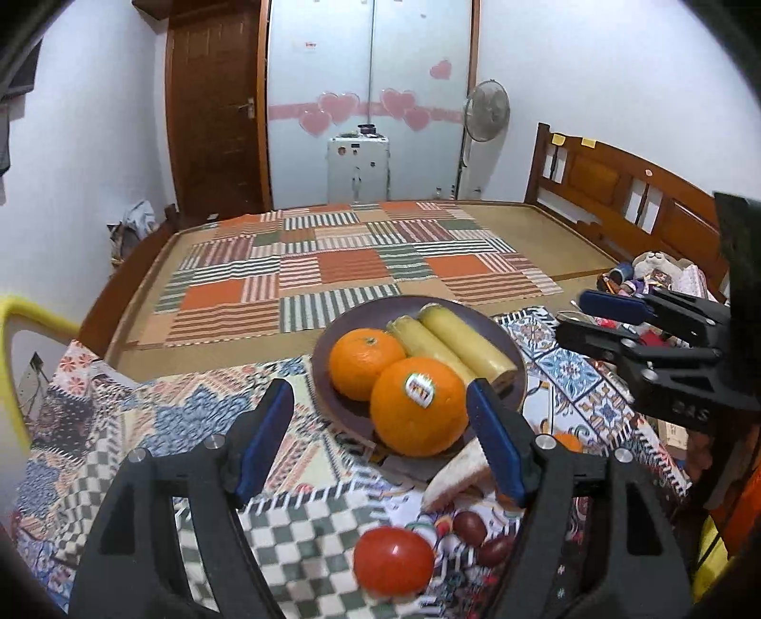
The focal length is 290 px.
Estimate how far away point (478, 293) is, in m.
0.734
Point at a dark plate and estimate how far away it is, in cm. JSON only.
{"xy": [352, 415], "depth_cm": 22.0}
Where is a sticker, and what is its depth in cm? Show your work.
Location: (418, 387)
Endpoints: (407, 379), (433, 397)
Span in pixels = √((433 - 407)² + (397 - 379)²) = 32 px
Real span ≈ 1.9 cm
Depth = focal length × real span / span in pixels = 290 × 1.9 / 32 = 17.2 cm
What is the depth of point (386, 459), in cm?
20.6
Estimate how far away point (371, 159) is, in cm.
156.1
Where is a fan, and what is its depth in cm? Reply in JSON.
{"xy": [487, 108], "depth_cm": 139.1}
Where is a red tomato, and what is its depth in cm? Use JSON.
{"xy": [384, 549], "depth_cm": 11.6}
